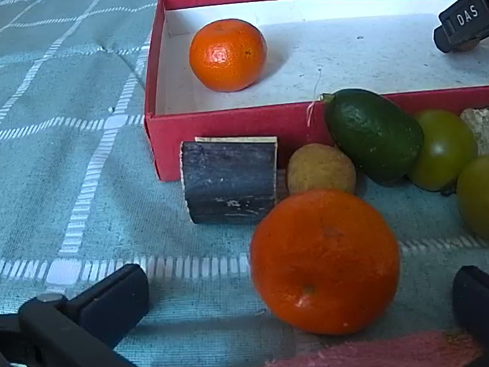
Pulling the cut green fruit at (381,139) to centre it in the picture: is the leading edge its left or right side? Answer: left
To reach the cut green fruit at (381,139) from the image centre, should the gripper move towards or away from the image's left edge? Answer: away from
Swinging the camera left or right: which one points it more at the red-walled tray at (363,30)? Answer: right
